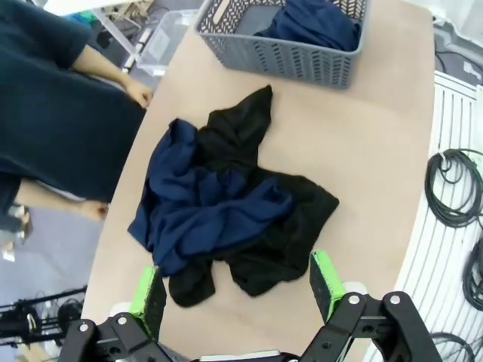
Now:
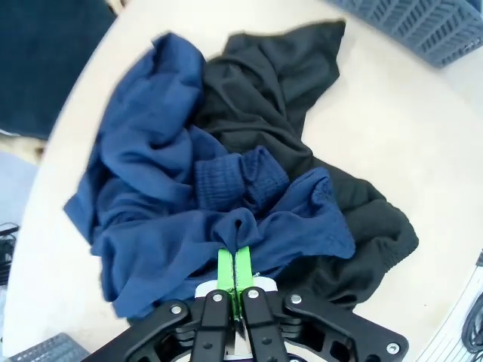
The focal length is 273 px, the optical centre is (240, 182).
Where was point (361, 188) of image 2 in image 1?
[297, 179]
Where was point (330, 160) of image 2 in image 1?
[278, 169]
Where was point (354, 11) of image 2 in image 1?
[278, 75]
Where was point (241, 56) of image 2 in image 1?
[215, 124]
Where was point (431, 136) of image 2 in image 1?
[345, 136]
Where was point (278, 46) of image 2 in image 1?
[233, 113]
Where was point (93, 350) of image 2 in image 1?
hidden
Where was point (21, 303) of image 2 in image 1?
[96, 309]
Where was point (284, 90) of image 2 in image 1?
[240, 136]
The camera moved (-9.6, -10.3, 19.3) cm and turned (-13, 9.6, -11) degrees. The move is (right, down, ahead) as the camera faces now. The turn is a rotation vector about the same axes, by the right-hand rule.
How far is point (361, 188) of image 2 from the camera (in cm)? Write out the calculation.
Match in image 1: (297, 179)
Lens distortion: too large to triangulate
Depth ≈ 26.1 cm
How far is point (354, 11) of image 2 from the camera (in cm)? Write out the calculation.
Match in image 1: (278, 75)
Lens distortion: too large to triangulate
Depth ≈ 26.7 cm
